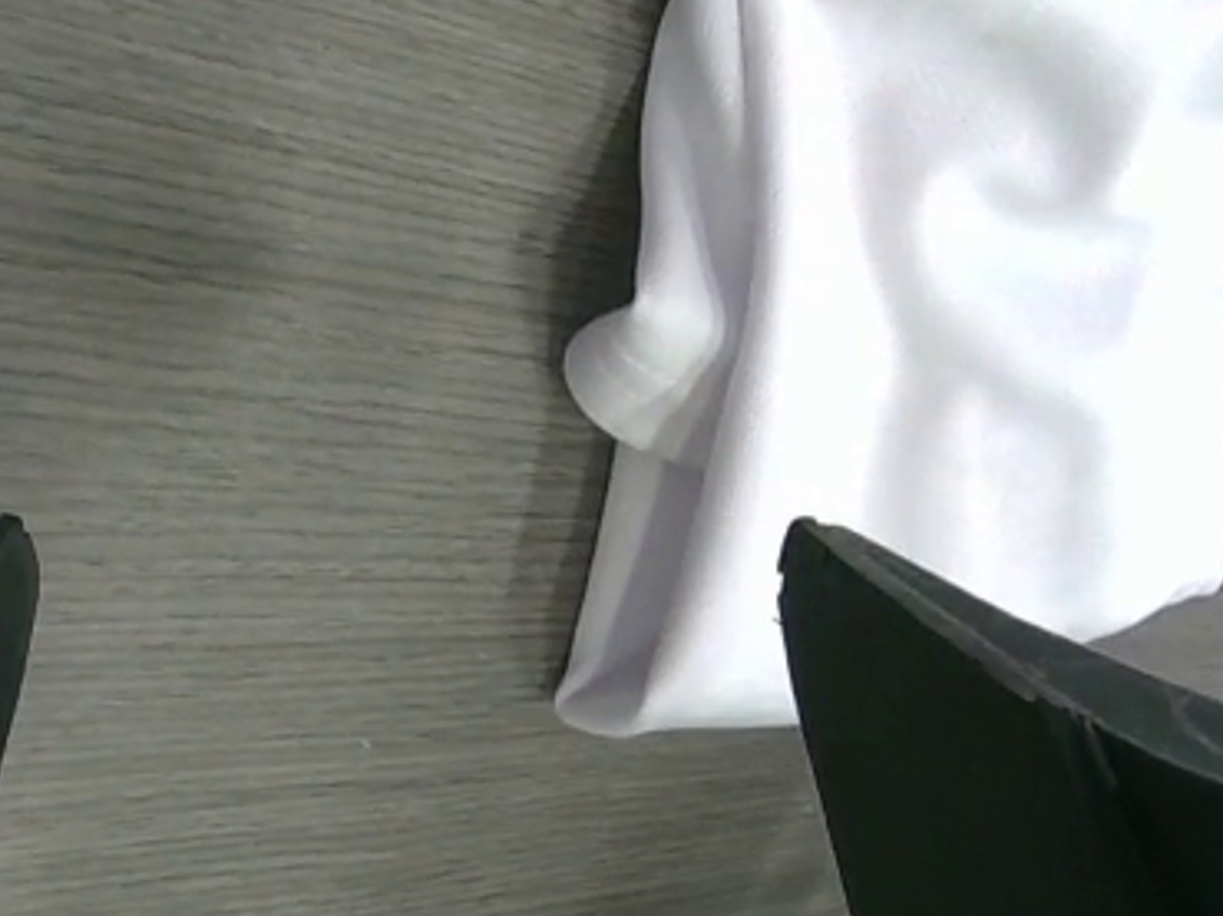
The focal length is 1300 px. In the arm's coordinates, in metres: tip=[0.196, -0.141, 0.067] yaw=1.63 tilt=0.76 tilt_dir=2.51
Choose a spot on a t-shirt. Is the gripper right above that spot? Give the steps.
T-shirt: pixel (1072, 28)
Spot straight below the gripper: (214, 404)
Gap right in the picture ~ 0.113 m
Gap up in the picture ~ 0.054 m
Picture right, in the arm's axes = (cos(yaw), sin(yaw)) = (cos(1.63), sin(1.63)) = (-0.059, 0.998)
Picture up, in the arm's axes = (-sin(yaw), cos(yaw)) = (-0.998, -0.059)
Move = gap right * picture right + gap up * picture up = 0.113 * (-0.059, 0.998) + 0.054 * (-0.998, -0.059) = (-0.061, 0.110) m
New position = tip + move = (0.196, -0.141) + (-0.061, 0.110) = (0.135, -0.031) m
Length of the move = sqrt((-0.061)**2 + 0.110**2) = 0.126 m
Lined up (within 0.02 m)? 0.126 >= 0.02, so no
